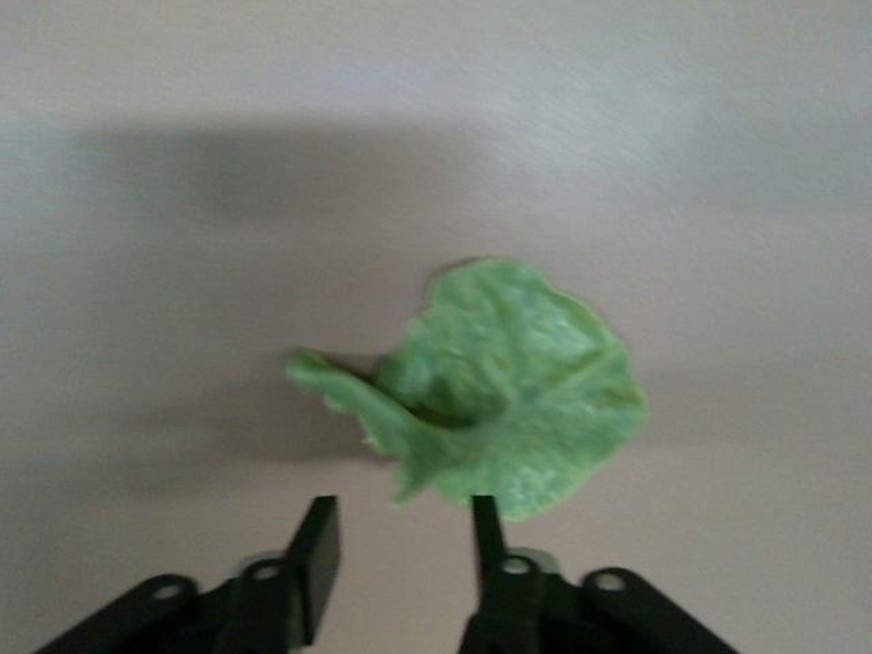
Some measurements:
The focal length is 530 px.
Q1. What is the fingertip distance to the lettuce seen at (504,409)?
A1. 6.5 centimeters

